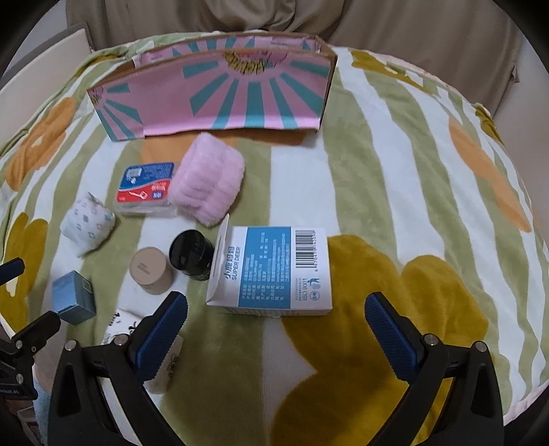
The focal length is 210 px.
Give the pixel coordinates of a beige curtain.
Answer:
[412,41]

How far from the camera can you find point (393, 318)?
8.0cm

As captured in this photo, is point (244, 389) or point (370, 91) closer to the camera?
point (244, 389)

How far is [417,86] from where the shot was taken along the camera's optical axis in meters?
0.36

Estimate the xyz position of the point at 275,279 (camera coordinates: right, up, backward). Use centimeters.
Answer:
(0.1, -3.0, -14.0)

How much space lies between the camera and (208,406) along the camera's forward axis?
0.09m

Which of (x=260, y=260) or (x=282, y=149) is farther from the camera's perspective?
(x=282, y=149)

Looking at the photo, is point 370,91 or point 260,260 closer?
point 260,260

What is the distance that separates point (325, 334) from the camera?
13.0 centimetres

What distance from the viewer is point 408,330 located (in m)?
0.07

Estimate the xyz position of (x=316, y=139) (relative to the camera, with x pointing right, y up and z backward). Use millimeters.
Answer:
(52, 120, -241)

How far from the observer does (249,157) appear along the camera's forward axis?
0.21 m

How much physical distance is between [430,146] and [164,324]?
0.39 m

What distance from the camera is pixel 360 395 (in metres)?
0.10

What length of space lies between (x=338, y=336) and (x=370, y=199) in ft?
0.48

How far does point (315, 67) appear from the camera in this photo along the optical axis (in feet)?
0.50

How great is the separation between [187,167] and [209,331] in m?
0.13

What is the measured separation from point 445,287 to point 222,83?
299 mm
